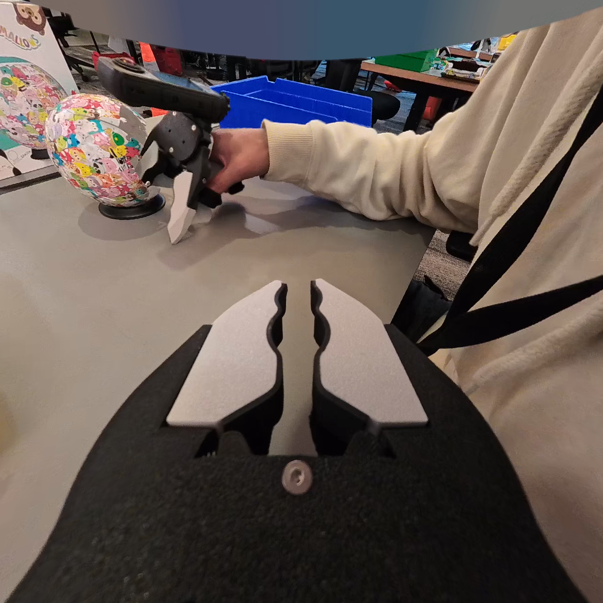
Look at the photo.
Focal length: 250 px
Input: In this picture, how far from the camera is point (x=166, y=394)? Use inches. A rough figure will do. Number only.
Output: 3
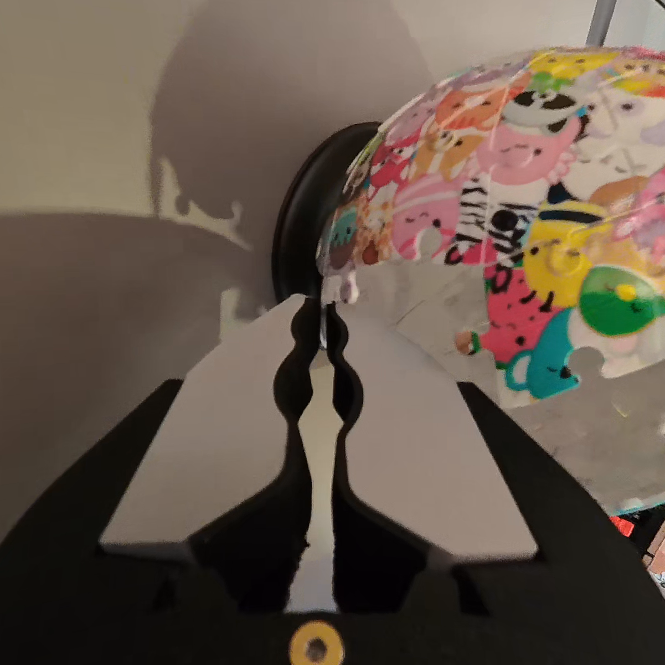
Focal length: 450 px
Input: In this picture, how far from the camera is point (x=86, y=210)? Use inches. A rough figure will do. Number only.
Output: 4
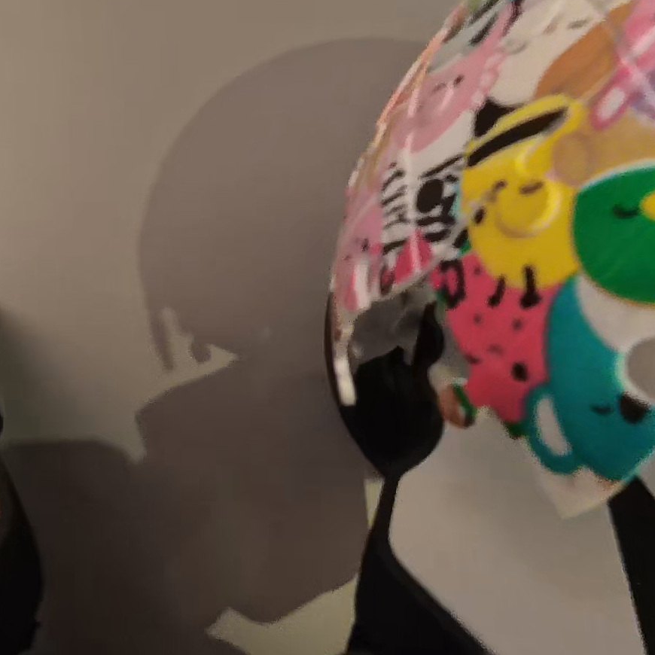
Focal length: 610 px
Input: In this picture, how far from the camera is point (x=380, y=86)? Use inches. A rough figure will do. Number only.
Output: 7
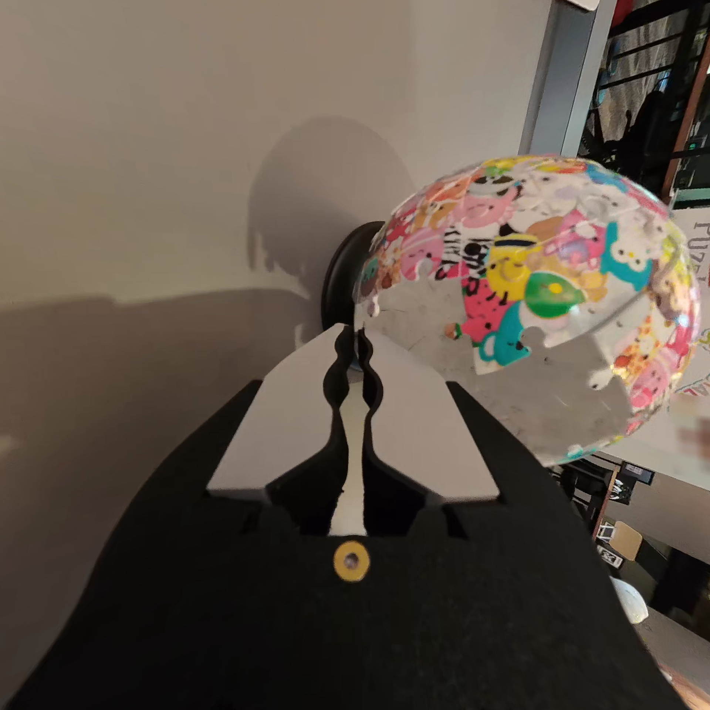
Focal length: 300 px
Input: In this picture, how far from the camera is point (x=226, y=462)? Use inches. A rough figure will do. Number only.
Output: 3
